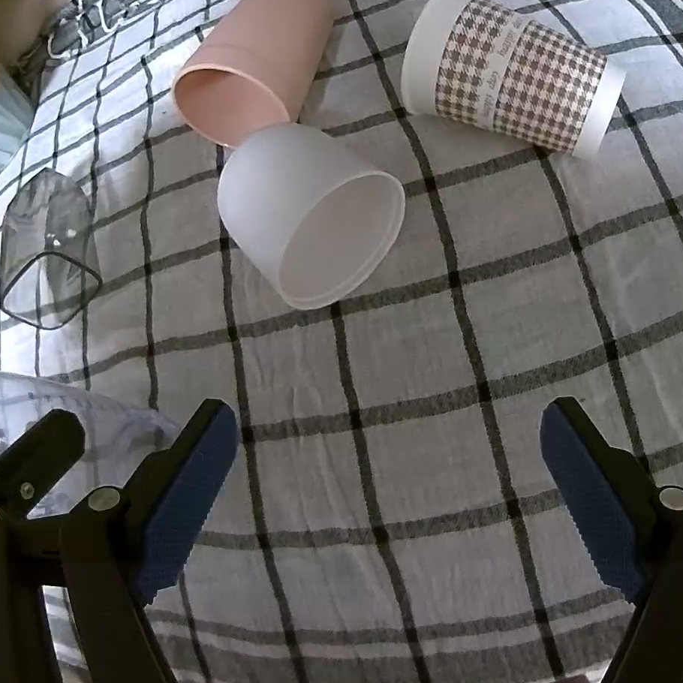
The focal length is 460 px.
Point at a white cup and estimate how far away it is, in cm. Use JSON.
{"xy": [312, 213], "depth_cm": 16.6}
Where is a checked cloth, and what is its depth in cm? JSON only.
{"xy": [387, 548], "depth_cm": 17.7}
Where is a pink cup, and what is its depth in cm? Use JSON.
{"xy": [250, 77], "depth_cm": 20.2}
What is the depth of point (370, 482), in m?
0.19
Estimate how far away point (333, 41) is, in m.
0.28
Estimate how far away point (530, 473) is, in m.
0.17
